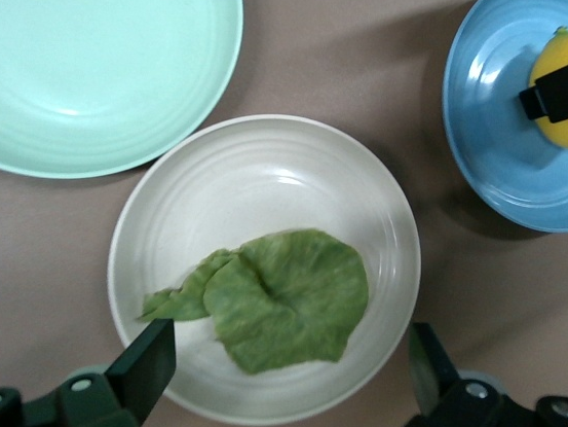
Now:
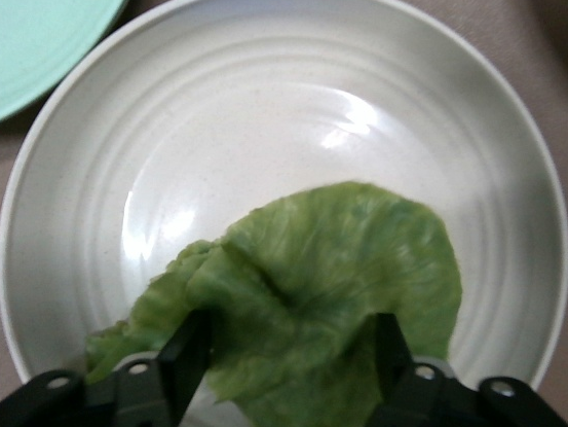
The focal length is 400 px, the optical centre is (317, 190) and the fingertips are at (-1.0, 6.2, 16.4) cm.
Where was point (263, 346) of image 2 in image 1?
[252, 314]
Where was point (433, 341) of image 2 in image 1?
[348, 325]
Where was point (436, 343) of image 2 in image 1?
[349, 326]
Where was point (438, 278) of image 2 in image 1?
[355, 287]
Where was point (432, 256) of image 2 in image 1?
[353, 274]
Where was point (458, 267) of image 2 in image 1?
[367, 282]
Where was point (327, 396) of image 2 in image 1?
[281, 347]
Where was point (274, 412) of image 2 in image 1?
[248, 351]
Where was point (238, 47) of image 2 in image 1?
[258, 141]
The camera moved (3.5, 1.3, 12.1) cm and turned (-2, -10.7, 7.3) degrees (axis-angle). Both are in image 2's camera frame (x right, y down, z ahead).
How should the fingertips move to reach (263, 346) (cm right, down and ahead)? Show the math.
Same point in image 1: (252, 314)
Lens distortion: small
With the camera's turn undone = (252, 314) rotated by (2, 10.7, -7.3) degrees = (342, 300)
Parallax in x = 342 - 263 = 79 px
Pixels from centre = 342 - 317 = 25 px
Depth = (focal length * move right - pixels from centre * move ahead) / parallax = (400 * 3.5 - 25 * 12.1) / 79 = (1400 - 302.5) / 79 = 1097.5 / 79 = 13.9 cm
Right of the camera = (x - centre x) * depth / focal length = (263 - 317) * 13.9 / 400 = -1.9 cm
Down from the camera = (y - centre y) * depth / focal length = (346 - 190) * 13.9 / 400 = 5.4 cm
From the fingertips = (right, down, depth) - fingertips = (-1.9, 5.4, 13.9) - (-1.0, 6.2, 16.4) = (-0.9, -0.8, -2.5) cm
Between the fingers? maybe
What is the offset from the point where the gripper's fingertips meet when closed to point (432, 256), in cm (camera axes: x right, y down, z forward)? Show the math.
Same point in image 1: (353, 274)
Lens distortion: small
With the camera's turn undone = (353, 274) rotated by (2, 10.7, -7.3) degrees = (440, 252)
Parallax in x = 440 - 432 = 8 px, too small to triangulate
Estimated depth ≈ 14.6 cm
Right of the camera = (x - centre x) * depth / focal length = (432 - 317) * 14.6 / 400 = 4.2 cm
Down from the camera = (y - centre y) * depth / focal length = (256 - 190) * 14.6 / 400 = 2.4 cm
From the fingertips = (right, down, depth) - fingertips = (4.2, 2.4, 14.6) - (-1.0, 6.2, 16.4) = (5.2, -3.8, -1.8) cm
Between the fingers? no
